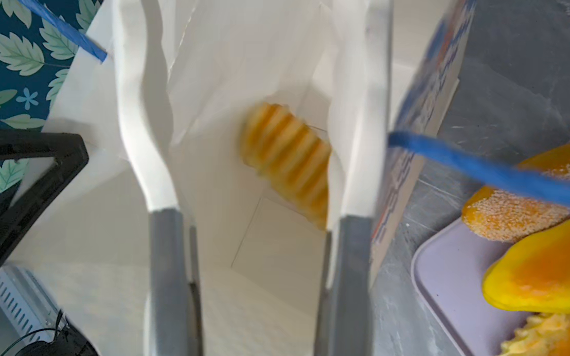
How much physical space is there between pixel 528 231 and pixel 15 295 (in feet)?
2.069

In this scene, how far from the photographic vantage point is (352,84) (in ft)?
0.257

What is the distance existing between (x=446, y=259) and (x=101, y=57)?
0.337m

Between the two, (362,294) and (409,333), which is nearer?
(362,294)

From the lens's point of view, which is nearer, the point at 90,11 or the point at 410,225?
the point at 410,225

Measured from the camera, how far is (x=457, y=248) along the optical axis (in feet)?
1.161

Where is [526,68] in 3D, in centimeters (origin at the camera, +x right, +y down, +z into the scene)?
(23.9, -10.1, 38.3)

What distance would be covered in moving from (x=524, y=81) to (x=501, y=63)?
0.093 ft

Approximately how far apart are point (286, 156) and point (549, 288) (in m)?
0.224

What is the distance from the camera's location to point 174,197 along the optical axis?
6.9 cm

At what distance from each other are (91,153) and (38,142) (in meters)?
0.030

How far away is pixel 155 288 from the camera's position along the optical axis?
6.3cm

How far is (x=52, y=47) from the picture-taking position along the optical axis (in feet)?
1.498

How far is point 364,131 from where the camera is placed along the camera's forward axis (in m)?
0.072

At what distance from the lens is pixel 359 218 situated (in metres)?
0.068

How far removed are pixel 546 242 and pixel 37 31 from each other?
593 millimetres

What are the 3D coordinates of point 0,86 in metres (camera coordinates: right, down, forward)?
(-0.372, -0.112, 0.427)

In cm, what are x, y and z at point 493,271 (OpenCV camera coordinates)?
(17.7, 7.7, 31.1)

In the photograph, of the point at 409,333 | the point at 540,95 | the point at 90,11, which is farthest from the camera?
the point at 90,11

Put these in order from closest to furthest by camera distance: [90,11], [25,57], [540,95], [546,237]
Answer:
1. [546,237]
2. [540,95]
3. [25,57]
4. [90,11]

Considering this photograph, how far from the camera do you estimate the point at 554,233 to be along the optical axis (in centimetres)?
29.5

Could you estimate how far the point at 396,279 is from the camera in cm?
36.2

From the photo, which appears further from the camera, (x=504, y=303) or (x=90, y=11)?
(x=90, y=11)
